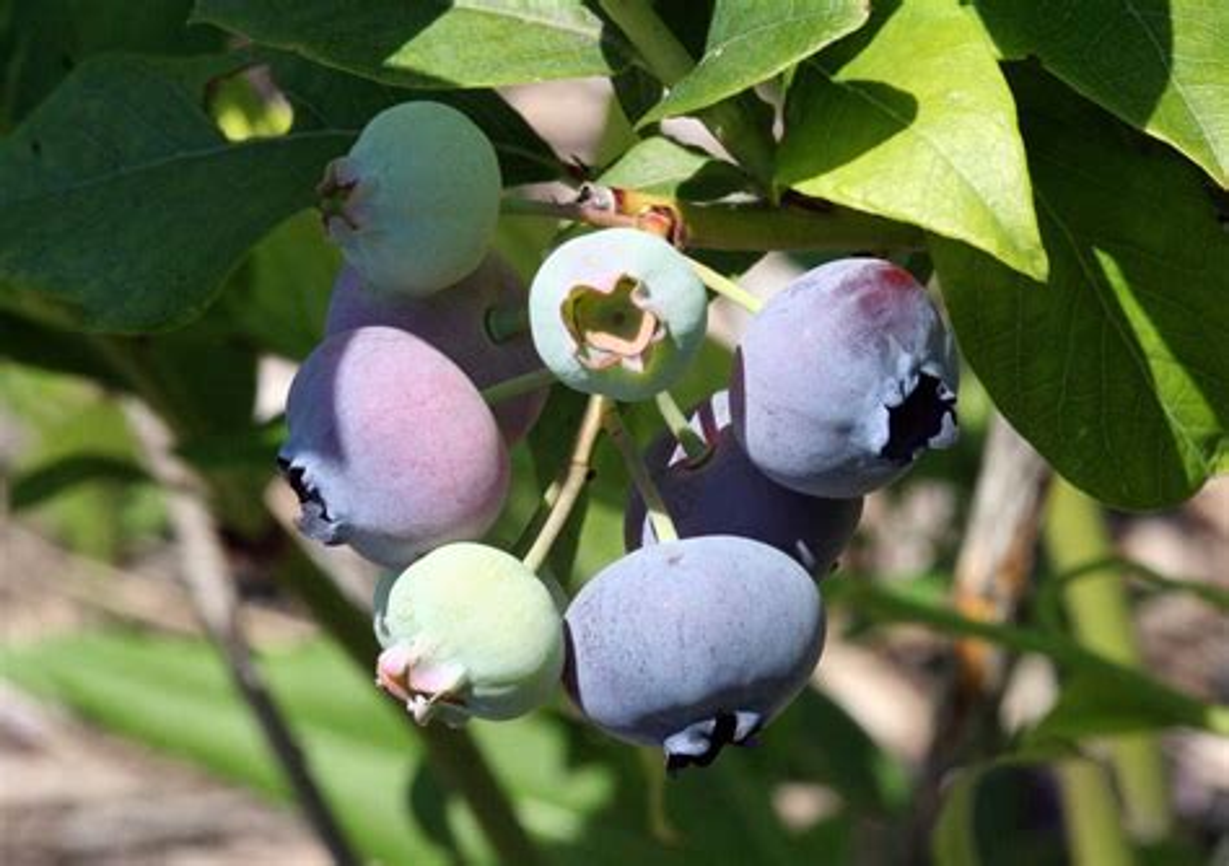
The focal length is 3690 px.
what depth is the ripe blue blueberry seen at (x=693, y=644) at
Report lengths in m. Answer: 0.218m.
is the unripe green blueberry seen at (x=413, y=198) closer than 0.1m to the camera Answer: No.
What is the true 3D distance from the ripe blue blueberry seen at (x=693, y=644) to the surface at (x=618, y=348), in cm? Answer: 1.8cm.
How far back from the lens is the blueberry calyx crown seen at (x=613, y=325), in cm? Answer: 21.8cm.
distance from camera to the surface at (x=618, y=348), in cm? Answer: 21.6cm.
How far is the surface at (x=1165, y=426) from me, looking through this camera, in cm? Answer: 24.1cm.
